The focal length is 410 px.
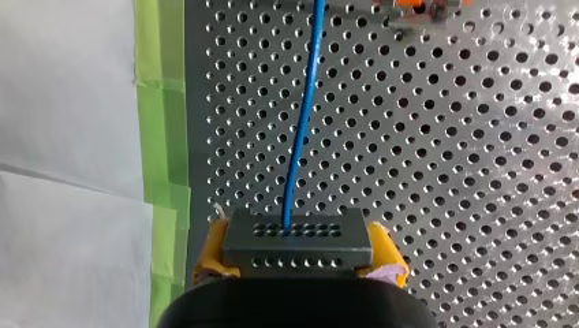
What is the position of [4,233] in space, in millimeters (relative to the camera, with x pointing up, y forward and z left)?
(-70, 504, 350)

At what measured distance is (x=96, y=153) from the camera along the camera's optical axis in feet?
1.402

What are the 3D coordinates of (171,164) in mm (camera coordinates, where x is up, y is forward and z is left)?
(11, 406, 118)

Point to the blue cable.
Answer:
[301,137]

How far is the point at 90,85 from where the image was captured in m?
0.406

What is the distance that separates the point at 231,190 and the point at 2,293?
38.8 centimetres

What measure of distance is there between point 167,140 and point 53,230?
0.199 metres

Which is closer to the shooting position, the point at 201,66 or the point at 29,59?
the point at 201,66

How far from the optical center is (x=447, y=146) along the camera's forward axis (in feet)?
1.105

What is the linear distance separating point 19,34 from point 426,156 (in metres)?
0.410

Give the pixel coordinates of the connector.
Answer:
(298, 237)

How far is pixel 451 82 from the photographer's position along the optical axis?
0.323m

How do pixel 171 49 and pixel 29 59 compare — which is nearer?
pixel 171 49

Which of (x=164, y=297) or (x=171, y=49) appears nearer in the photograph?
(x=171, y=49)

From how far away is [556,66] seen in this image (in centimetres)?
30.2

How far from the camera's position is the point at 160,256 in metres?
0.441

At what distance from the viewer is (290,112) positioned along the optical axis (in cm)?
36.1

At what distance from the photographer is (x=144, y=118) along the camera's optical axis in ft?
1.309

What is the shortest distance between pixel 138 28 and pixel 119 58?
3.6 cm

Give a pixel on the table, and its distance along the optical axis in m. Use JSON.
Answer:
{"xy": [477, 178], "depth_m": 0.338}
